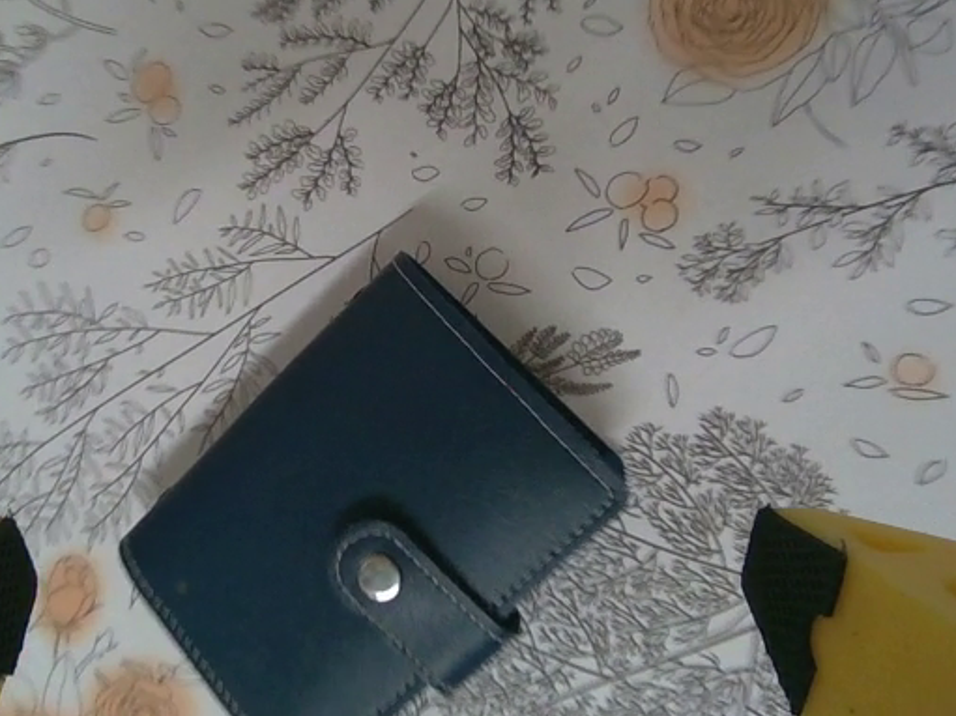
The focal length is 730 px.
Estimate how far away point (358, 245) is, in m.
0.19
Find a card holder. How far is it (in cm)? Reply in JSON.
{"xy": [376, 501], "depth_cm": 16.5}
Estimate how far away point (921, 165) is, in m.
0.16
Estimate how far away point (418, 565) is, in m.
0.16
